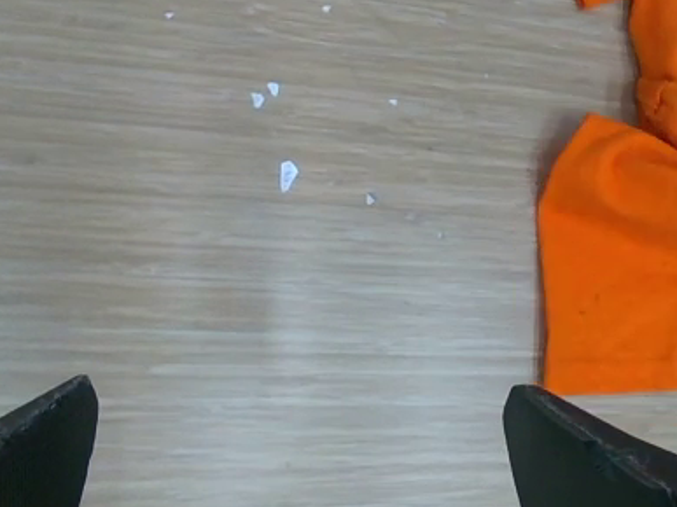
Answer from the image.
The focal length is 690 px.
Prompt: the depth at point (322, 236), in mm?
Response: ~370 millimeters.

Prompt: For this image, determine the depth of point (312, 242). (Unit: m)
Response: ~0.368 meters.

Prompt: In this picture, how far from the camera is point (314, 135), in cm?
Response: ~36.9 centimeters.

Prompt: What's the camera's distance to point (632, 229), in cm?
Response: ~40.8 centimeters.

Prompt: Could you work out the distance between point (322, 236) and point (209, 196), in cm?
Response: ~6.3 centimeters.

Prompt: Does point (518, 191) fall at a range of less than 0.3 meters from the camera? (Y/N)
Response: N.

